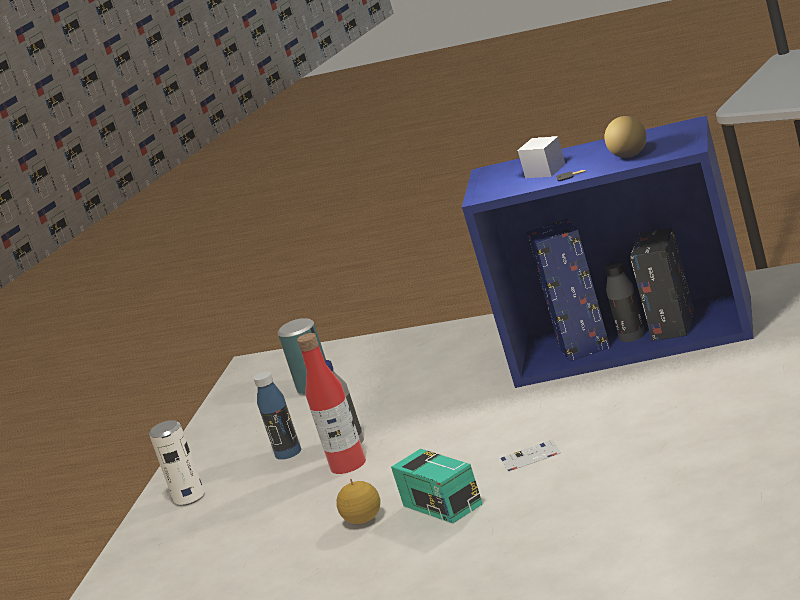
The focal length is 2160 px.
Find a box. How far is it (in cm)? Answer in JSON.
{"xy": [662, 284], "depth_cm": 349.1}
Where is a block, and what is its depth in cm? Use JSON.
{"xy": [541, 157], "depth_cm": 344.8}
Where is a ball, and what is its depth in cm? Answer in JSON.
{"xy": [625, 137], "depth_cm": 339.2}
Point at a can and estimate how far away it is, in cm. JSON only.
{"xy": [176, 462], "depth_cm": 347.1}
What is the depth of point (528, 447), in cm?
334.2
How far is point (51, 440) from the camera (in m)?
5.626
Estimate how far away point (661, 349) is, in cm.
349.9
